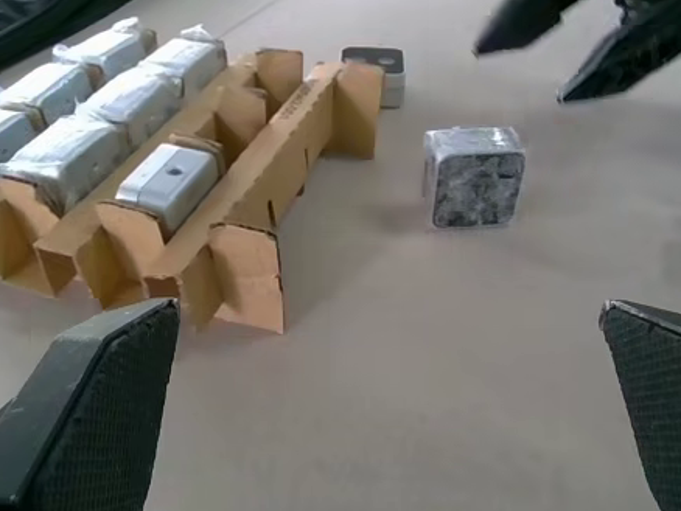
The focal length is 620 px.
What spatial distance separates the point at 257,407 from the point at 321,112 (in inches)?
6.25

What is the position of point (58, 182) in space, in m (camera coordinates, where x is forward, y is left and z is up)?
(0.223, 0.104, 0.027)

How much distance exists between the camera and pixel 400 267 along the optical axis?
0.26m

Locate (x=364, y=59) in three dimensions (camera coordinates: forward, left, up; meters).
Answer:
(0.360, -0.014, 0.115)

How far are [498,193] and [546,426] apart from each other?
11.2cm

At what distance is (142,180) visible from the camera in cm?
22.2

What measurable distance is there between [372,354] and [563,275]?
9.3 centimetres

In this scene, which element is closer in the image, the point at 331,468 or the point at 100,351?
the point at 100,351

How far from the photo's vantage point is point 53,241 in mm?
216

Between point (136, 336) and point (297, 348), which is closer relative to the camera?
point (136, 336)

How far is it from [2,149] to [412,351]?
0.611ft

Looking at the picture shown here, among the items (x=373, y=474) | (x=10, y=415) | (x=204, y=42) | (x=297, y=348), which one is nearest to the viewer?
(x=10, y=415)

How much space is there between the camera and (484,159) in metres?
0.26

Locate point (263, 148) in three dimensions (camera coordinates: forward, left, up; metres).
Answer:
(0.261, 0.033, 0.046)

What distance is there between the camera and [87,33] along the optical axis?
17.39 inches

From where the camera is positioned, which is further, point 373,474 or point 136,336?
point 373,474

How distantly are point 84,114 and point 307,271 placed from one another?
0.11 metres

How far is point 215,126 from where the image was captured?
0.29m

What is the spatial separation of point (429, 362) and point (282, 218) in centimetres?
10.4

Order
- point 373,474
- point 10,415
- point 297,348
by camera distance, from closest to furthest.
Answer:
point 10,415 → point 373,474 → point 297,348

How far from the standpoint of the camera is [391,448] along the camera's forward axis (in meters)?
0.19

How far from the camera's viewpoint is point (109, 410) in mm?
72

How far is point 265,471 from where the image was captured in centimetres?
18.0
